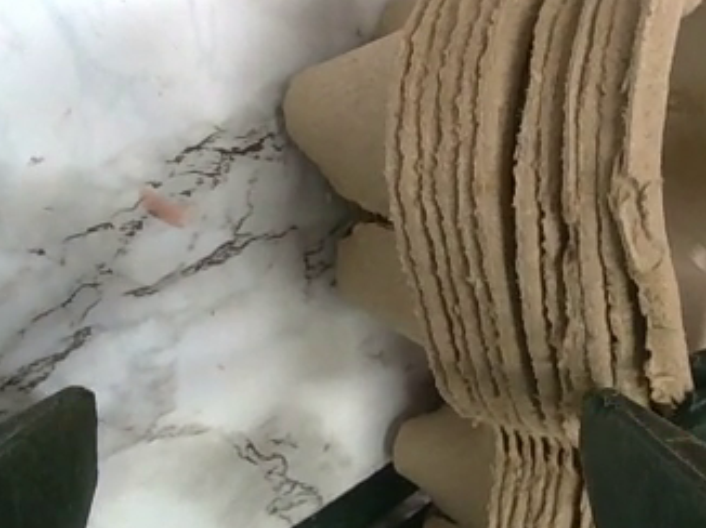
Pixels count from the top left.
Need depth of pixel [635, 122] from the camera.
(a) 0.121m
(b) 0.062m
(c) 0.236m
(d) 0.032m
a
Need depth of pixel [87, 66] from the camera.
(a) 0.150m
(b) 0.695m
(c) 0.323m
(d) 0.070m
a
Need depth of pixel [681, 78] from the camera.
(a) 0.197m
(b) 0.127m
a
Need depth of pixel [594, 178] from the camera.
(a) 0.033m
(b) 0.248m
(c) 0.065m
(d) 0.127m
d
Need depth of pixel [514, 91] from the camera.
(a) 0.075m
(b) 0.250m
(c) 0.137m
c
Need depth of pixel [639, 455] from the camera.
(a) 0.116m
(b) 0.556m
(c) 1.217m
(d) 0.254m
a
